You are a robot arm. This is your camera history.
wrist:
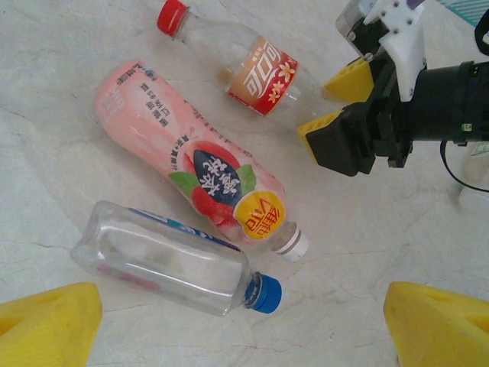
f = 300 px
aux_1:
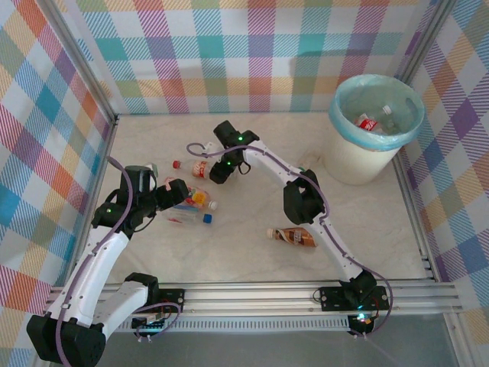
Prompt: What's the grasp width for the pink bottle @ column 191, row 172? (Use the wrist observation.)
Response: 5.6 cm

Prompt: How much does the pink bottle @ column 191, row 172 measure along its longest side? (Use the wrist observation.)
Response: 20.4 cm

